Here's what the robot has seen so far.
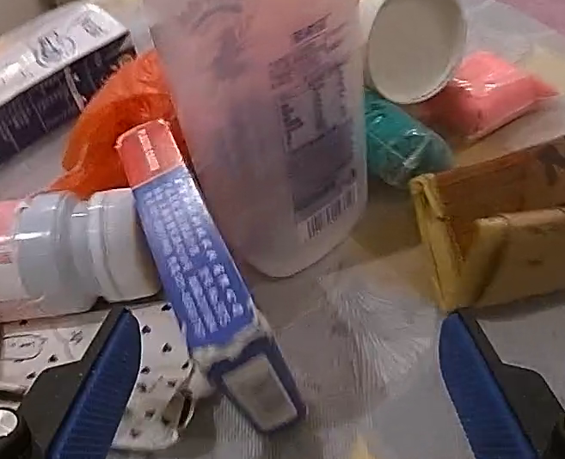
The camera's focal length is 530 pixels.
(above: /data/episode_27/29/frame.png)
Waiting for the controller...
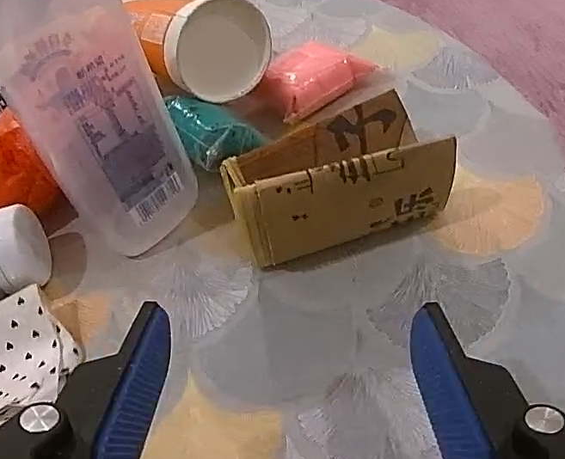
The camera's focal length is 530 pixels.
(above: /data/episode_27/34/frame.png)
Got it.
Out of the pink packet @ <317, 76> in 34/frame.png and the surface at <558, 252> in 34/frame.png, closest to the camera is the surface at <558, 252> in 34/frame.png.
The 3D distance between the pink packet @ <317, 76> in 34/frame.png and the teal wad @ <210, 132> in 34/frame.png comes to 71mm.
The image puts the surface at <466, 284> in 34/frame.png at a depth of 195mm.
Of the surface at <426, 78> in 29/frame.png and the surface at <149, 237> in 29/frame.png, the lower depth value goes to the surface at <149, 237> in 29/frame.png.
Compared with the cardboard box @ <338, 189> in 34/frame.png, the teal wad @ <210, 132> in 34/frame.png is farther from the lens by 46mm.
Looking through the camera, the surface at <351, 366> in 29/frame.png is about 168mm away.
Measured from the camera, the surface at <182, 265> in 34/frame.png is 231mm away.
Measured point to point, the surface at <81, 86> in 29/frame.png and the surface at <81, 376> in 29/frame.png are 233mm apart.
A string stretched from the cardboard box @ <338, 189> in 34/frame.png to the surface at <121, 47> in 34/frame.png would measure 92mm.
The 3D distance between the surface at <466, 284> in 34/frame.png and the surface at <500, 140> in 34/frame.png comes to 84mm.
